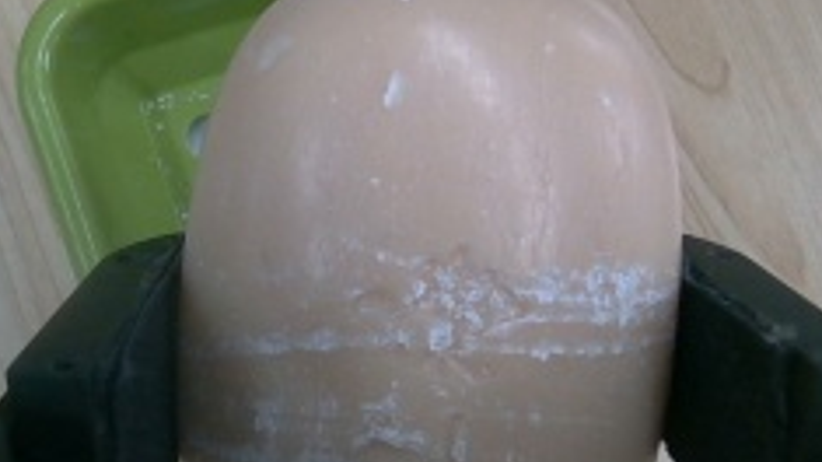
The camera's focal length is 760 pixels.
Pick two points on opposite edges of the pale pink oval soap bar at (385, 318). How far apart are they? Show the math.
True span ≈ 5.5 cm
Endpoints: (183, 318), (673, 318)
Apparent span = 673 − 183 = 490 px
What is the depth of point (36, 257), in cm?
16.6
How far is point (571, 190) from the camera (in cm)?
7.9
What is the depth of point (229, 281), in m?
0.082
